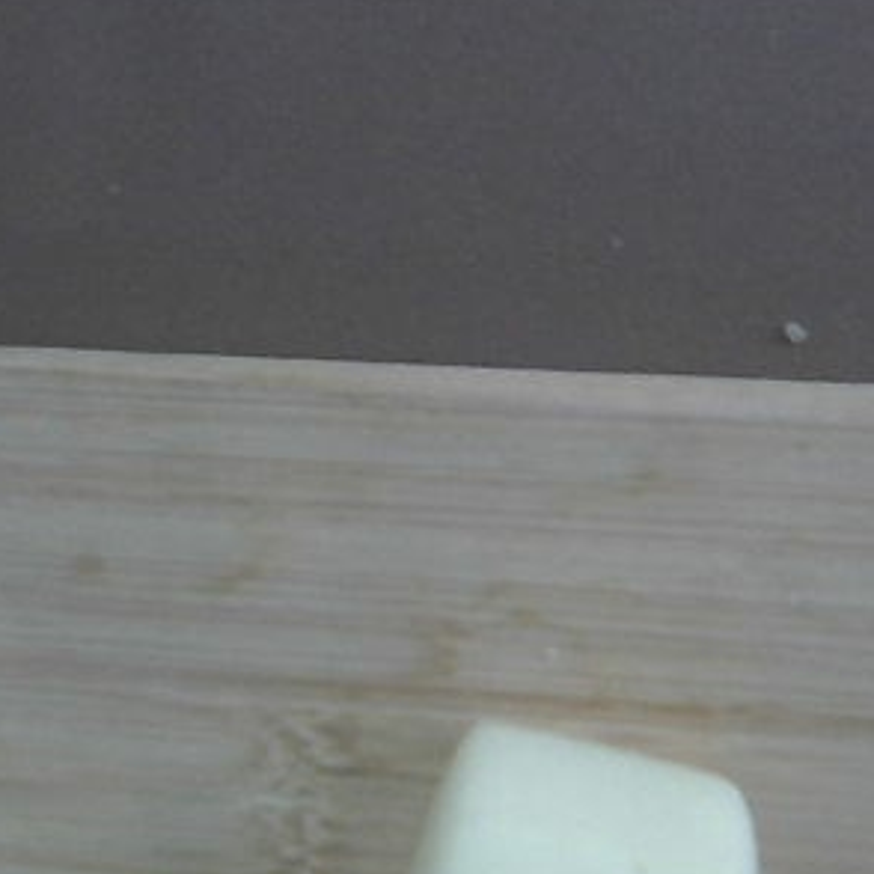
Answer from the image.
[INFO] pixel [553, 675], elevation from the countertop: 2.0 cm
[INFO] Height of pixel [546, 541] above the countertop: 2.0 cm
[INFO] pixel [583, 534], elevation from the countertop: 2.0 cm
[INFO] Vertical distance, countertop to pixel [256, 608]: 2.0 cm
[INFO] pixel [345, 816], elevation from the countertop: 2.0 cm
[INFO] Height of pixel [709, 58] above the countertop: 0.0 cm
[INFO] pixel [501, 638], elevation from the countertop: 2.0 cm
